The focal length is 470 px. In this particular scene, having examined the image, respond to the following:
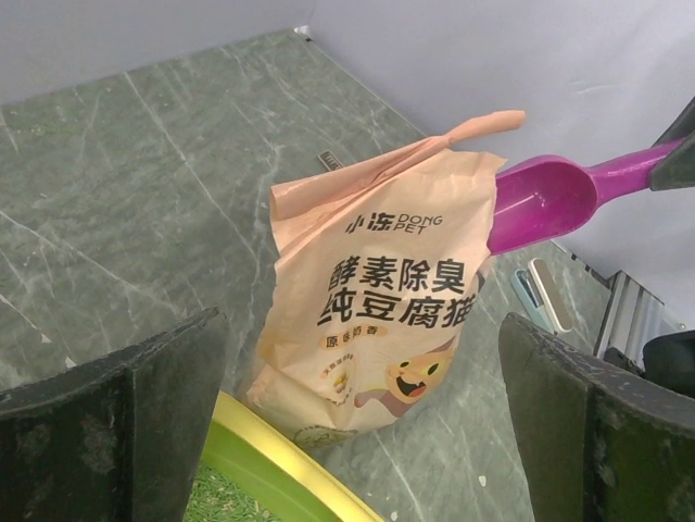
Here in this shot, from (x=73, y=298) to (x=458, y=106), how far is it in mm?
631

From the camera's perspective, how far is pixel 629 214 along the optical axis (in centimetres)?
71.5

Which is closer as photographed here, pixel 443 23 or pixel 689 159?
pixel 689 159

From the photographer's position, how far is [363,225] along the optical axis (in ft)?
0.893

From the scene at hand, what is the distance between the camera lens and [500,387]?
536 mm

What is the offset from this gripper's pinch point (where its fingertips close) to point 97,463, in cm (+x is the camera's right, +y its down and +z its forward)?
(-4.9, 1.7, -6.5)

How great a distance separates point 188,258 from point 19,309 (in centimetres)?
14.6

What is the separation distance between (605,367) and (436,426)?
0.415 meters

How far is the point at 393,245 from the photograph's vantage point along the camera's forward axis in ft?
0.945

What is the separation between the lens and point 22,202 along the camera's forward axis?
463 millimetres

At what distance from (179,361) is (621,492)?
0.096m

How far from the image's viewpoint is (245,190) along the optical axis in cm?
57.1

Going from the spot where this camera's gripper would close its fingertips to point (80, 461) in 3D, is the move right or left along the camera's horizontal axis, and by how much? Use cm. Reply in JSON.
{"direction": "left", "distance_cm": 4.9}

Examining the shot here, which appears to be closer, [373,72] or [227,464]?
[227,464]

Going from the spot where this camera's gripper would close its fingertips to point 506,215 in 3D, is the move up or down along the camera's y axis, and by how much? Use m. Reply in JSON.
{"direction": "up", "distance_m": 0.052}

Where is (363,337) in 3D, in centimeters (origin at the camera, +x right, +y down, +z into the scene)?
(1.1, 5.2, 31.9)

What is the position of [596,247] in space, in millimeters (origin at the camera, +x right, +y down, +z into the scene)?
(431, -24, 777)

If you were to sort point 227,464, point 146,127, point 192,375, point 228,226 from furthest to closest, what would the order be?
point 146,127 > point 228,226 > point 227,464 > point 192,375

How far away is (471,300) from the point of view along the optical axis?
0.328 m

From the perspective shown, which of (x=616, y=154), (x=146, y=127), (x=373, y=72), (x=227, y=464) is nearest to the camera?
(x=227, y=464)

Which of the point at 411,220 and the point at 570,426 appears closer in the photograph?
the point at 570,426

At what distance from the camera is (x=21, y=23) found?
0.478m

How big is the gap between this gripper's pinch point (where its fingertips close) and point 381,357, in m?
0.189

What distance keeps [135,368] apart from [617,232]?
812 mm

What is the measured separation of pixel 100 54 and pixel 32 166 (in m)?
0.172

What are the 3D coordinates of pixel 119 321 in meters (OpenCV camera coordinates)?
(-0.201, 0.054, 0.430)

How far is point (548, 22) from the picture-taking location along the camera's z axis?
638mm
